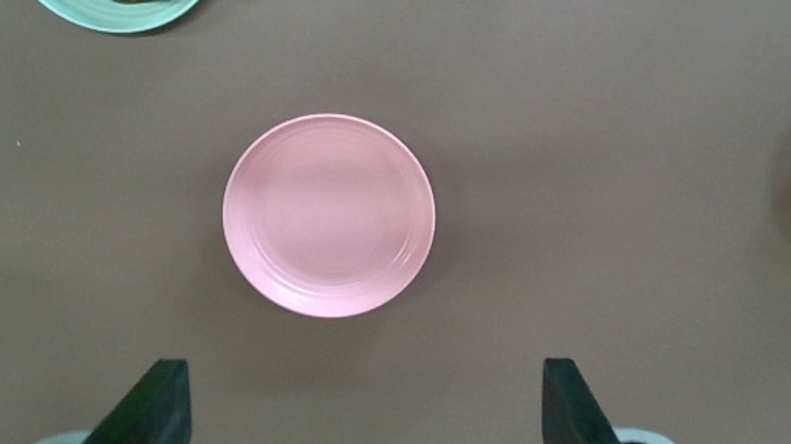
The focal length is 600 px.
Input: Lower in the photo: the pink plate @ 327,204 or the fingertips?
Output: The fingertips are lower in the photo.
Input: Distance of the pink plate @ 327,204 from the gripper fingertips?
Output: Around 16.7 inches to the pink plate @ 327,204.
